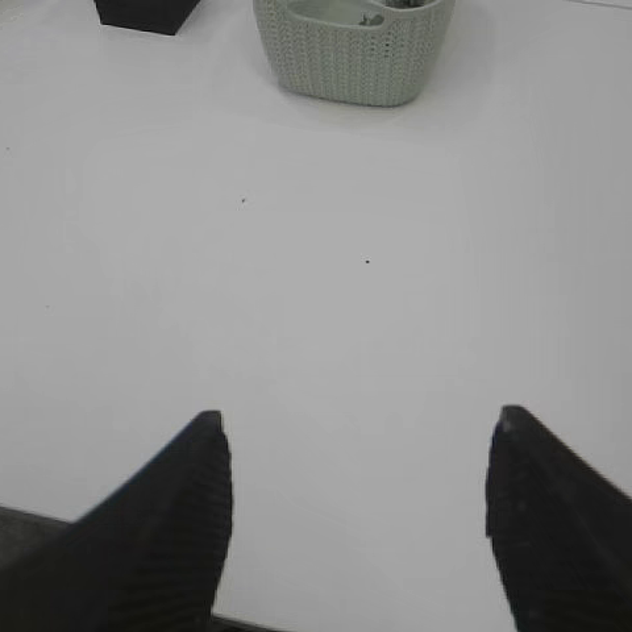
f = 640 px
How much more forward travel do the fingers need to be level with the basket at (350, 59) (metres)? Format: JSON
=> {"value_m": 0.409}
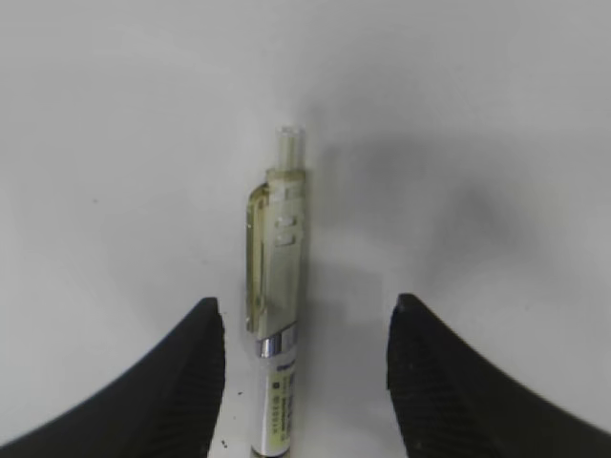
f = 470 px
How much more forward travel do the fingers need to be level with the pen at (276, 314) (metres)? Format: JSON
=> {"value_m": 0.007}
